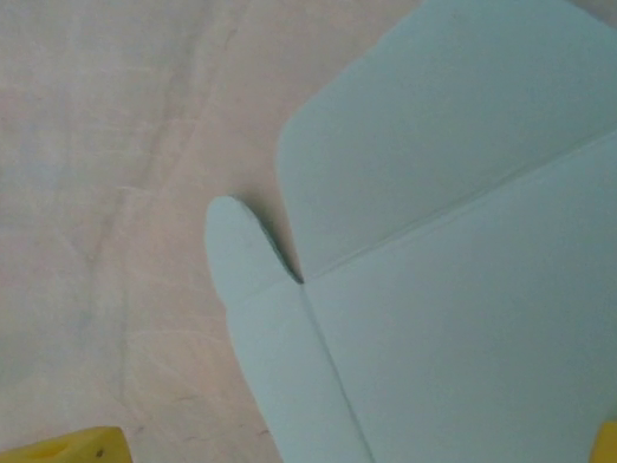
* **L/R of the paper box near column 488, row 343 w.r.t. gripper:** right
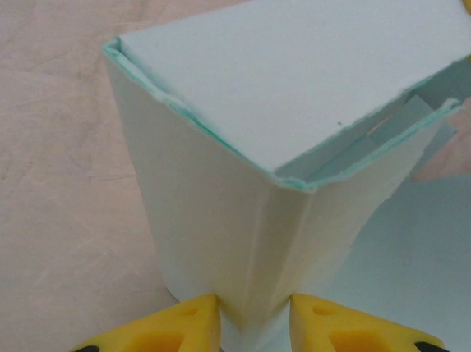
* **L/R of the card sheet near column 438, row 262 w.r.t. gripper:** right
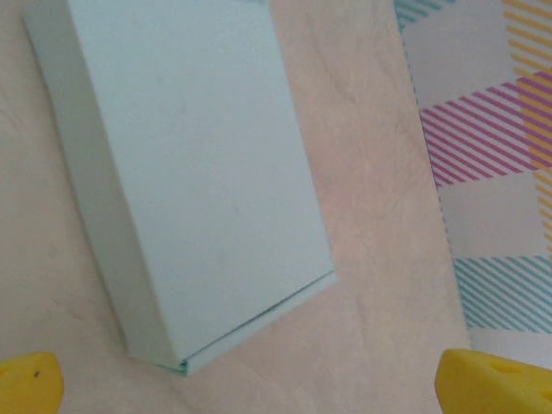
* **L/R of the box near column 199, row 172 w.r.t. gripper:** left
